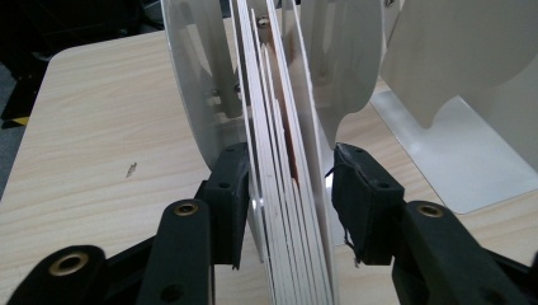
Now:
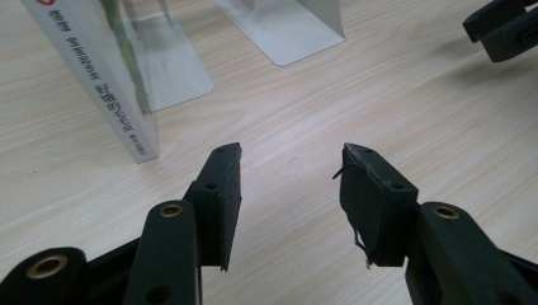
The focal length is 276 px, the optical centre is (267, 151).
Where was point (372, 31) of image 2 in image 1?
out of view
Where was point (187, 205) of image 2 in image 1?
on the gripper
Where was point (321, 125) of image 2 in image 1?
out of view
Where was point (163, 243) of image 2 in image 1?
on the gripper
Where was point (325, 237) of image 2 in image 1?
out of view
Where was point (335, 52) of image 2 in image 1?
[533, 204]
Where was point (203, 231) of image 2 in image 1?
on the gripper
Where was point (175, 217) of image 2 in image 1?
on the gripper
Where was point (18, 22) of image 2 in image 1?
[172, 97]
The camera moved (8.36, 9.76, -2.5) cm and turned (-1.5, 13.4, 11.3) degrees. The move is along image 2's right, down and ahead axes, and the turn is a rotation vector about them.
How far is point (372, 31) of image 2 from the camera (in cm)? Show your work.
Match in image 1: out of view, so can't triangulate
Depth ~ 29.7 cm
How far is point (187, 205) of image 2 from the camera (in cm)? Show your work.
Match in image 1: it moves with the camera, so can't triangulate
Depth ~ 7.3 cm
